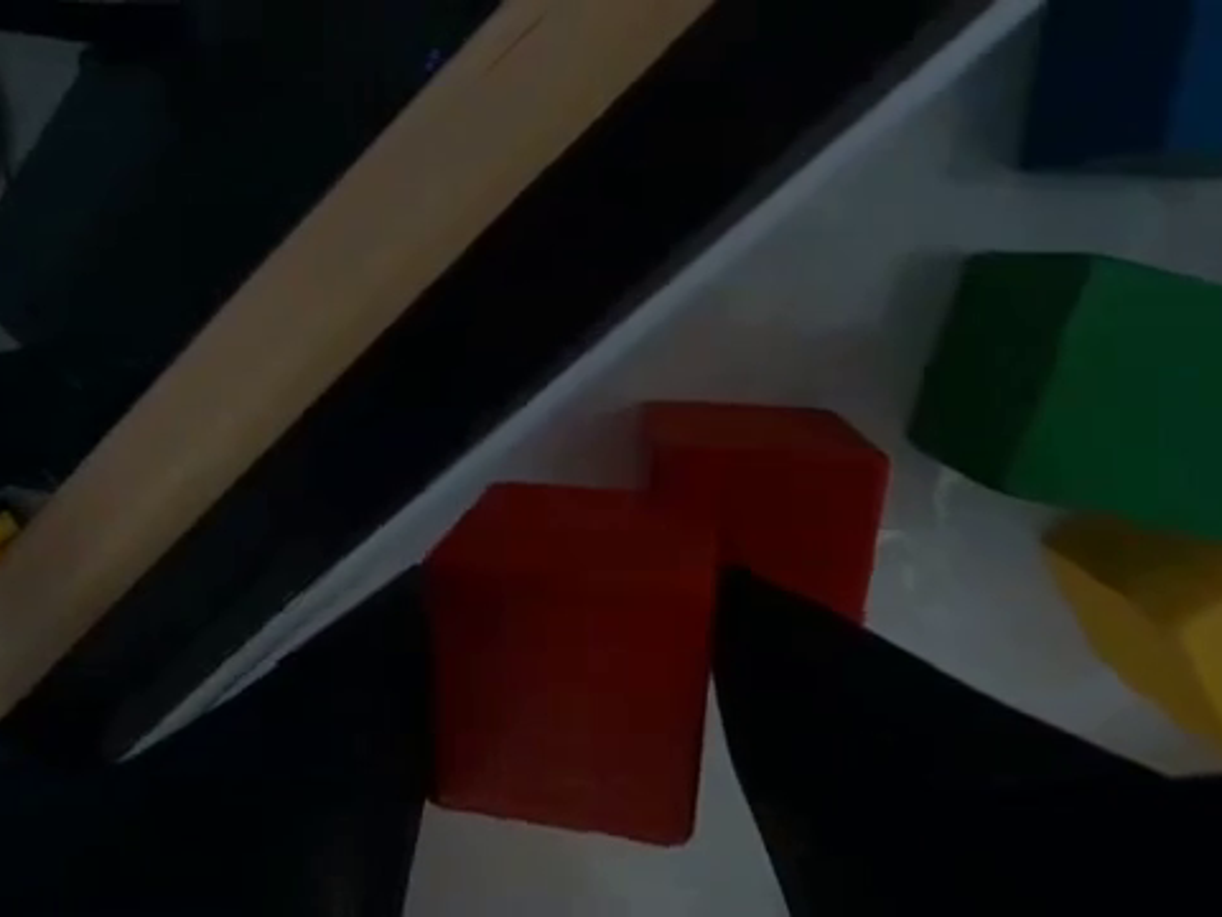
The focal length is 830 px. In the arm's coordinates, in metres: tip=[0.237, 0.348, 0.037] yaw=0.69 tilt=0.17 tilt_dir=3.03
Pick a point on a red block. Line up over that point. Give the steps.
Red block: at (568, 648)
Going straight down, the gripper lands at: (589, 610)
Error right in the image ≈ -0.002 m
Error up in the image ≈ 0.004 m
Image right, in the arm's axes = (cos(yaw), sin(yaw)) = (cos(0.69), sin(0.69)) = (0.771, 0.637)
Image up, in the arm's axes = (-sin(yaw), cos(yaw)) = (-0.637, 0.771)
Move = error right × image right + error up × image up = -0.002 × (0.771, 0.637) + 0.004 × (-0.637, 0.771) = (-0.004, 0.002) m
New position = tip + move = (0.237, 0.348) + (-0.004, 0.002) = (0.233, 0.350) m
Distance to move = √((-0.004)² + 0.002²) = 0.004 m
Lined up before moving (within 0.02 m)? 0.004 < 0.02, so yes
